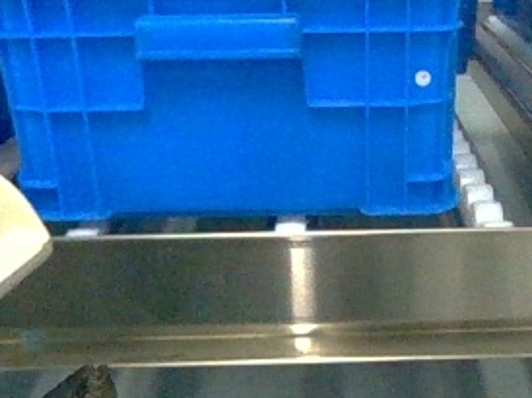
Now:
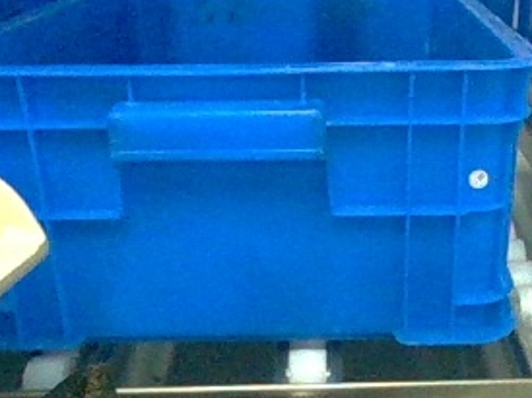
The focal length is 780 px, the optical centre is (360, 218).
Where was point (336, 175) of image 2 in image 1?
[310, 73]
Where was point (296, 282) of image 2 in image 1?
[280, 163]
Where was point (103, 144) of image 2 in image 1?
[130, 49]
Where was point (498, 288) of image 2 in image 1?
[441, 170]
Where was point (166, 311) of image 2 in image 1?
[178, 188]
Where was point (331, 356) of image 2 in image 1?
[310, 230]
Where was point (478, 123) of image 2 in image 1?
[420, 31]
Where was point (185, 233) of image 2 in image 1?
[193, 122]
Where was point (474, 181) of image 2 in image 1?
[419, 80]
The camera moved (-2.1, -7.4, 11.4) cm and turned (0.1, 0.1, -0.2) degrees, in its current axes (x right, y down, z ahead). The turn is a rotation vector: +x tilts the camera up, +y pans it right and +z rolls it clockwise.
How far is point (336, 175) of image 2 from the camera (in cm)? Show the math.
In image 1: (310, 73)
Lens distortion: small
Corrected for the turn = (310, 73) rotated by (-0.1, -0.1, 0.2) degrees = (309, 74)
Parallax in y = 74 - 175 = -101 px
Pixels from centre = 74 - 218 = -144 px
Depth = (focal length · move down - pixels from centre · move ahead) / parallax = (780 · (-7.4) - (-144) · 11.4) / (-101) = (-5772 - (-1641.6)) / (-101) = -4130.4 / (-101) = 40.9 cm
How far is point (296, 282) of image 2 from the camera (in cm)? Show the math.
In image 1: (280, 163)
Lens distortion: small
Corrected for the turn = (280, 163) rotated by (-0.1, -0.1, 0.2) degrees = (279, 164)
Parallax in y = 164 - 282 = -118 px
Pixels from centre = 164 - 218 = -54 px
Depth = (focal length · move down - pixels from centre · move ahead) / parallax = (780 · (-7.4) - (-54) · 11.4) / (-118) = (-5772 - (-615.6)) / (-118) = -5156.4 / (-118) = 43.7 cm
